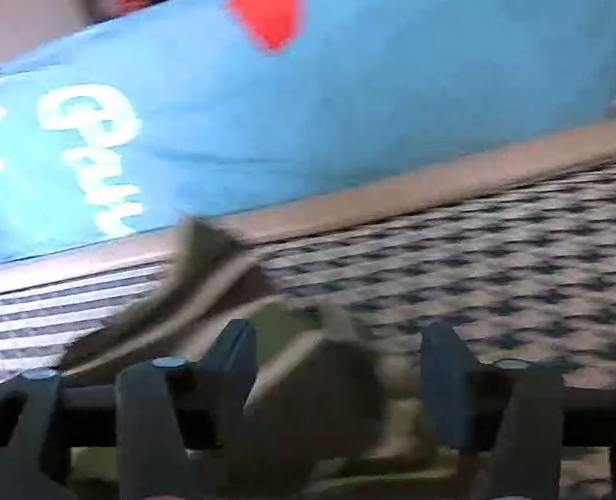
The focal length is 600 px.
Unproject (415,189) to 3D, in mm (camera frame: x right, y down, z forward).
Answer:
(72, -40, 398)

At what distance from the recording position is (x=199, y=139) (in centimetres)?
44.3

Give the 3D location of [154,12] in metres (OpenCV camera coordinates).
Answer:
(-0.124, -0.185, 0.435)

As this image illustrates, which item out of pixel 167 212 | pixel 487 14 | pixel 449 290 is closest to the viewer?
pixel 449 290

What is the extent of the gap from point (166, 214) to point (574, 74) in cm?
32.8

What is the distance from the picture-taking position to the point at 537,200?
0.349 metres

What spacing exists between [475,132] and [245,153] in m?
0.168

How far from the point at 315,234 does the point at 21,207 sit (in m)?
0.283

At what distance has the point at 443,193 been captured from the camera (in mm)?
386

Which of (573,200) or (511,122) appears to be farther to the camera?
(511,122)

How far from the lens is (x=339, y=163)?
1.393 ft

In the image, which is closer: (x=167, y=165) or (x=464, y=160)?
(x=464, y=160)

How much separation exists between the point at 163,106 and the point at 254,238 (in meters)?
0.124

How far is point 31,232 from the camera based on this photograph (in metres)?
0.511

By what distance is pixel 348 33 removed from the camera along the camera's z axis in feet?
1.279

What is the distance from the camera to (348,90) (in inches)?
15.87

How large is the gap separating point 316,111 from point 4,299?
332 mm

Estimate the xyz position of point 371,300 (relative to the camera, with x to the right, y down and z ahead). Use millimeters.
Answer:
(36, 29, 338)

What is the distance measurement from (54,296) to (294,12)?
301mm

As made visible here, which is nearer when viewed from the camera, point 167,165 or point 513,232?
point 513,232

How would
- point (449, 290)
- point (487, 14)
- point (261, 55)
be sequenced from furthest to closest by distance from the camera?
point (261, 55), point (487, 14), point (449, 290)

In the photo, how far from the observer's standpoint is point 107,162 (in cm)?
46.8

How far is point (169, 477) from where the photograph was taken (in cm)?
6.6
